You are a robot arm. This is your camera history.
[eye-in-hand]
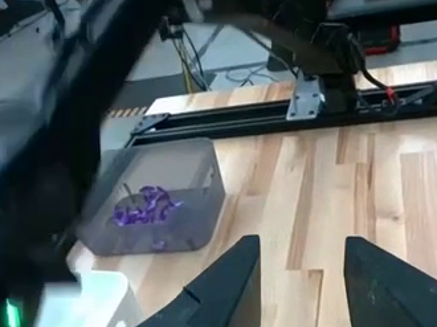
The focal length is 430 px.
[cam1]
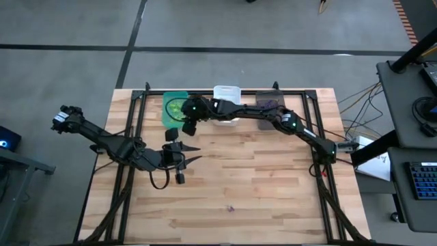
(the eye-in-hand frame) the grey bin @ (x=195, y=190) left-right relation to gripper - Left
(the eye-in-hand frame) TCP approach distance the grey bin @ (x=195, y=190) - 14.6 inches
